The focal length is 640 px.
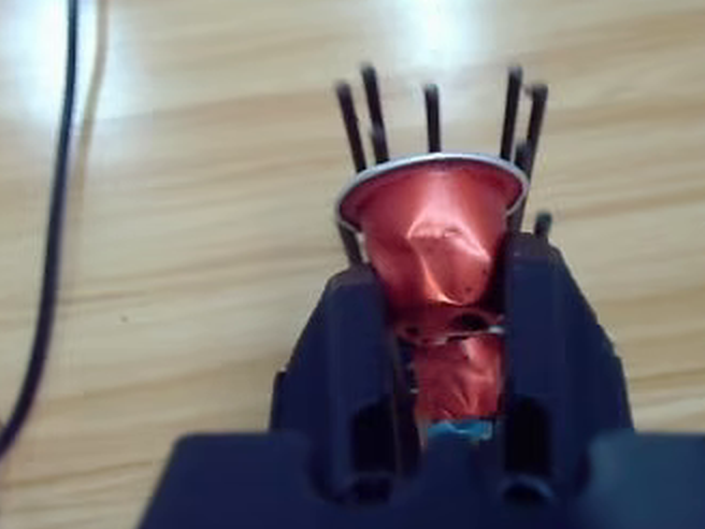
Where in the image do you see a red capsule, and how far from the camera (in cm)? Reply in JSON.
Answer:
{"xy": [430, 224], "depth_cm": 11.9}

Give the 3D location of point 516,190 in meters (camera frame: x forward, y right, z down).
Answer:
(0.132, 0.035, -0.016)

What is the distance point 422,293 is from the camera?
0.386ft

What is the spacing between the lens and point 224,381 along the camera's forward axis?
0.330 meters

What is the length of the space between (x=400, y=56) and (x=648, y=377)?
24.4 cm

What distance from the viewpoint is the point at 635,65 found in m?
0.385

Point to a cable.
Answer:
(63, 170)

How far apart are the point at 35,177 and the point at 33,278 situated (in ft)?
0.212

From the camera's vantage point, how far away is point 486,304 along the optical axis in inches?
4.62

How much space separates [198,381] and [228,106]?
0.170m

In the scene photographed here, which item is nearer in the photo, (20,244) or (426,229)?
(426,229)

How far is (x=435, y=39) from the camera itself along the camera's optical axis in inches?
16.11

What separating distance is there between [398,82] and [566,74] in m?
0.104

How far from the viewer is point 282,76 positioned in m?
0.410

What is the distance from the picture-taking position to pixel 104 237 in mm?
374

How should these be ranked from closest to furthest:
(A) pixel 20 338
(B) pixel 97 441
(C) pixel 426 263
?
(C) pixel 426 263
(B) pixel 97 441
(A) pixel 20 338

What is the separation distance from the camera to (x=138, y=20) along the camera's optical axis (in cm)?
44.0

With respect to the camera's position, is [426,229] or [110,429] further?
[110,429]

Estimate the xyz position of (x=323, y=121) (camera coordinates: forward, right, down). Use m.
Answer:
(0.391, -0.016, -0.085)
